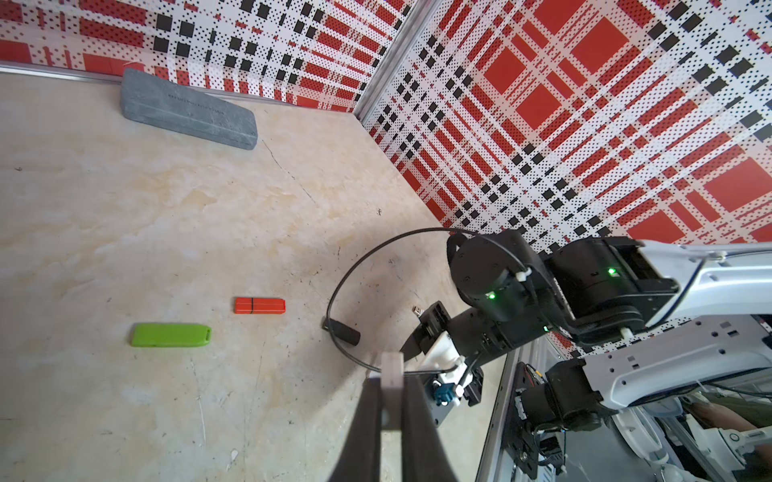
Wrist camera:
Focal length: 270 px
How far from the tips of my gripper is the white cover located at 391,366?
0.3 inches
